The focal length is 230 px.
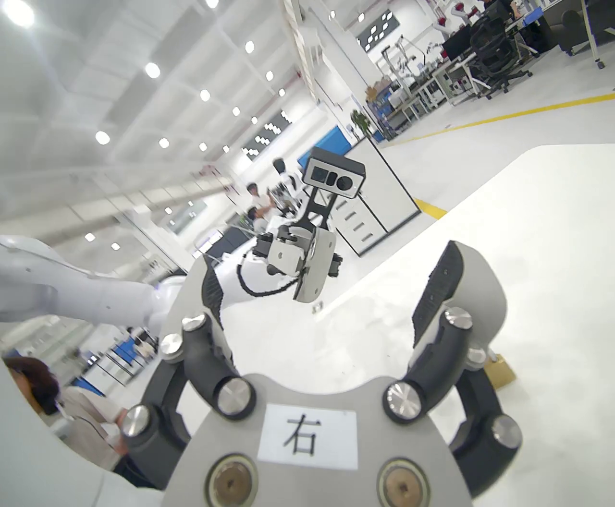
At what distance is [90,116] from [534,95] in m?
5.509

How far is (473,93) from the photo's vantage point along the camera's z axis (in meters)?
4.026

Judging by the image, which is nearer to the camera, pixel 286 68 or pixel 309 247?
pixel 309 247

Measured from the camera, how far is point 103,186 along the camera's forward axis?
4.003 metres

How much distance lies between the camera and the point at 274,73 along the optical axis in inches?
205.46

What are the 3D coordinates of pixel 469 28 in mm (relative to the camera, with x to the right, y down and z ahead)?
(2356, -3262, 3282)

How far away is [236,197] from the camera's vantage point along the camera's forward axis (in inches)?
245.08

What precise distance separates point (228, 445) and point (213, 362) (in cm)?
2.4

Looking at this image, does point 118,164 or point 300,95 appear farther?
point 300,95

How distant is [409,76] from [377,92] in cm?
91.6

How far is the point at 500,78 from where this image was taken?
11.156 ft

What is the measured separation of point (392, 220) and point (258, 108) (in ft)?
17.973

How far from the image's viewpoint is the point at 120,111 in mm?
3165

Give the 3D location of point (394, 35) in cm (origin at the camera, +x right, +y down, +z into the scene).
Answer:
(191.1, -497.4, 531.9)

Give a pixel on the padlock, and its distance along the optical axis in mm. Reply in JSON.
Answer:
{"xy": [501, 371], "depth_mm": 193}

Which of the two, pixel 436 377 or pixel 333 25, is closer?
pixel 436 377

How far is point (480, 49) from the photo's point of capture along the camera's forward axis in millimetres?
3181

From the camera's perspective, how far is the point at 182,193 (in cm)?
569.0
